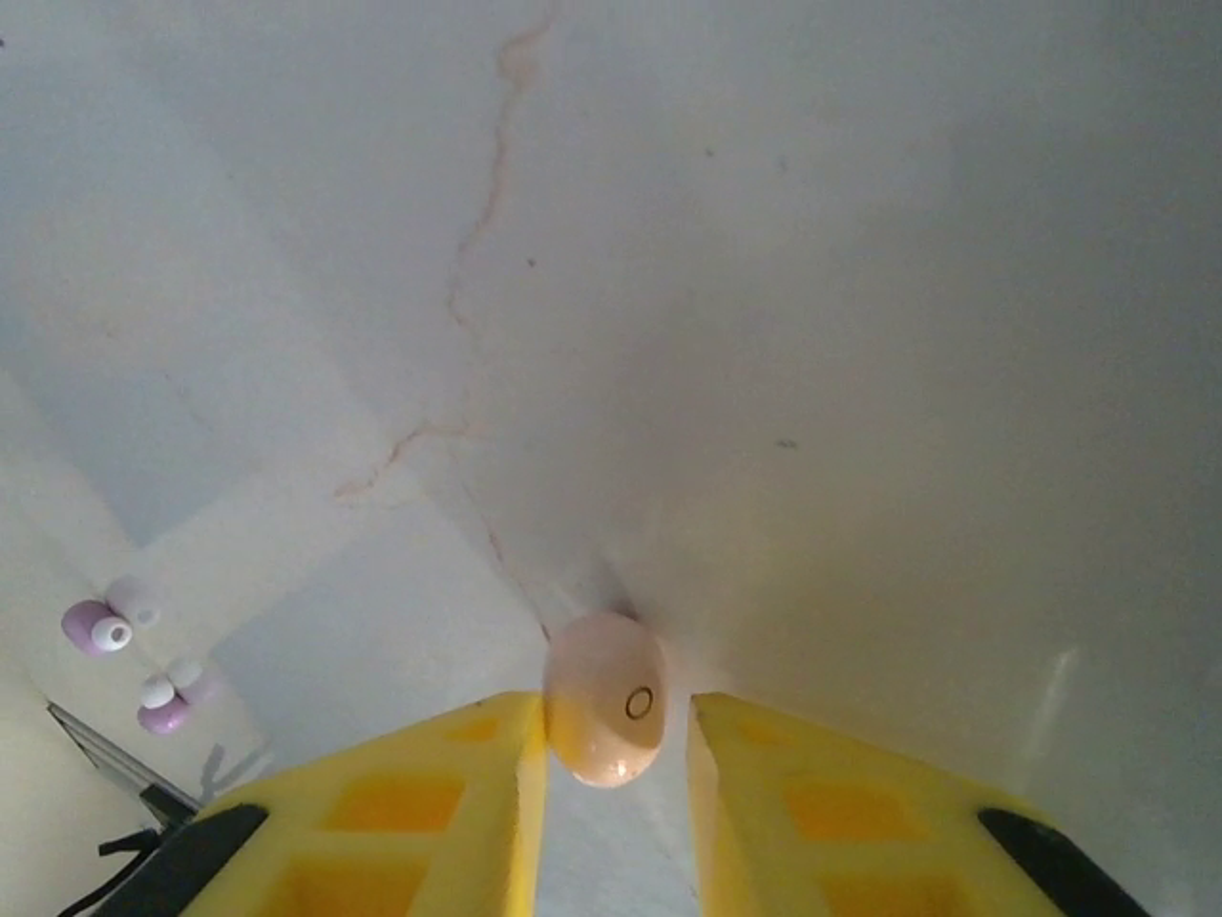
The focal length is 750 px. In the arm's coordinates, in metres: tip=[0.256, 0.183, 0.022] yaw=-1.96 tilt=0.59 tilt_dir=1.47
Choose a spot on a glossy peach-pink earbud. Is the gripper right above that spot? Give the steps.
Glossy peach-pink earbud: pixel (610, 698)
Spot straight below the gripper: (618, 727)
Error right in the image ≈ 0.000 m
Error up in the image ≈ 0.006 m
Image right, in the arm's axes = (cos(yaw), sin(yaw)) = (cos(-1.96), sin(-1.96)) = (-0.379, -0.925)
Image up, in the arm's axes = (-sin(yaw), cos(yaw)) = (0.925, -0.379)
Move = error right × image right + error up × image up = 0.000 × (-0.379, -0.925) + 0.006 × (0.925, -0.379) = (0.006, -0.002) m
New position = tip + move = (0.256, 0.183) + (0.006, -0.002) = (0.262, 0.181) m
Distance to move = √(0.006² + (-0.002)²) = 0.006 m
Lined up (within 0.02 m)? 0.006 < 0.02, so yes
